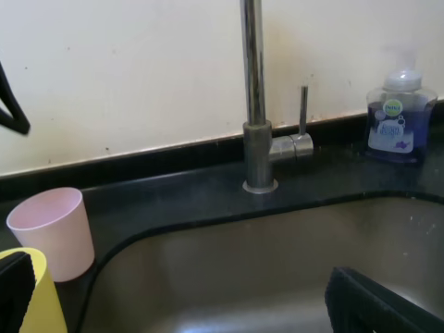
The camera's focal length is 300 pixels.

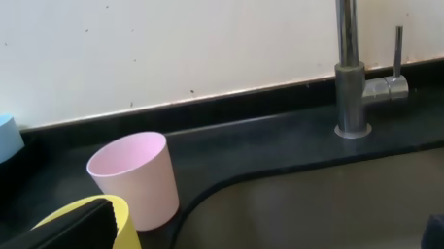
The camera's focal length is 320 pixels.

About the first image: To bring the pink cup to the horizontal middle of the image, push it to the right.
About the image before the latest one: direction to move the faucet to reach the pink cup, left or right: left
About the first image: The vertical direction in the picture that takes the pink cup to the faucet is up.
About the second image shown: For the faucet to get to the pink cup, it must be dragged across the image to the left.
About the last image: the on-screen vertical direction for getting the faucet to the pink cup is down
